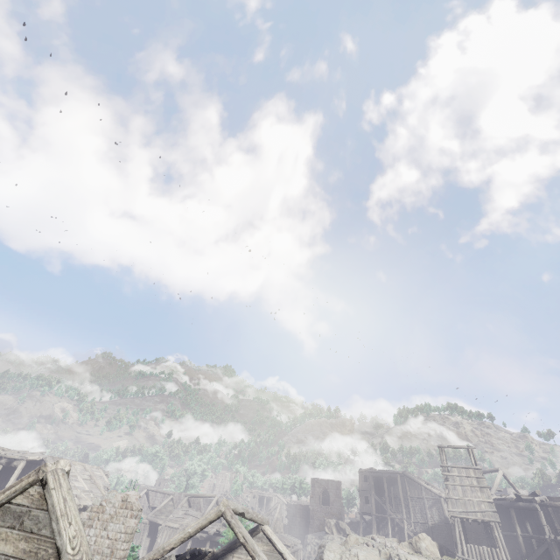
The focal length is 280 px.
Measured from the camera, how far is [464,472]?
2625 cm

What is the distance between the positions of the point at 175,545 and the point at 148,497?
41.6m

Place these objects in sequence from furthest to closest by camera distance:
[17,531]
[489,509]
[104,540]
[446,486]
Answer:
1. [446,486]
2. [489,509]
3. [104,540]
4. [17,531]

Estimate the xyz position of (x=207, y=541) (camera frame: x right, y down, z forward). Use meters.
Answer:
(-8.32, 30.11, 32.28)

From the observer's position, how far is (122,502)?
14.9 metres

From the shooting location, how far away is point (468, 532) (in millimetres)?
30875

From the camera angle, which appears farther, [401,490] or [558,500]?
[401,490]

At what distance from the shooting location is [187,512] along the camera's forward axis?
1471 inches

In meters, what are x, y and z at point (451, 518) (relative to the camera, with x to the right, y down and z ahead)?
(15.11, 21.06, 24.73)

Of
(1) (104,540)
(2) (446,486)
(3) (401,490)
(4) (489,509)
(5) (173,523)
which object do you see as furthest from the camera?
(3) (401,490)

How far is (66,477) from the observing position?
6227mm

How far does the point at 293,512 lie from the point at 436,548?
41223 millimetres

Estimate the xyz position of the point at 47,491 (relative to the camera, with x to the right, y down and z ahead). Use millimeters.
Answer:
(-4842, 4404, 5836)

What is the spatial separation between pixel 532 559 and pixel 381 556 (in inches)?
614

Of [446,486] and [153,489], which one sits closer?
[446,486]

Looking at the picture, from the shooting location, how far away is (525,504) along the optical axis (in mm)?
26719

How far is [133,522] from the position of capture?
1440 cm

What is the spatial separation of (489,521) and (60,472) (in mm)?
32998

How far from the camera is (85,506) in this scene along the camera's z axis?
25.5m

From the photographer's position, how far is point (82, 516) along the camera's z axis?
14.6 meters

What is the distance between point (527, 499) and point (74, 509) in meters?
39.3

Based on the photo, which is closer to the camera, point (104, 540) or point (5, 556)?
point (5, 556)

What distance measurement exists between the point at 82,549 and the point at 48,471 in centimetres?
211
